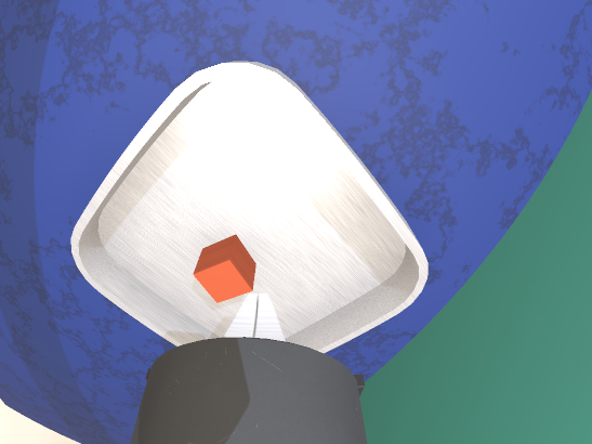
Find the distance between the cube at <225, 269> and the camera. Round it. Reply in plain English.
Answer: 19 centimetres, roughly.
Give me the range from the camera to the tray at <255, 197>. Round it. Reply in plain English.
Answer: That's 20 centimetres.
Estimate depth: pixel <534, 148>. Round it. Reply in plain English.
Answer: The camera is 18 centimetres from pixel <534, 148>.
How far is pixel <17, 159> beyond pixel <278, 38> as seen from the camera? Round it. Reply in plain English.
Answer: About 2 centimetres further away.
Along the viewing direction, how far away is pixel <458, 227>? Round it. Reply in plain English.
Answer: That's 21 centimetres.
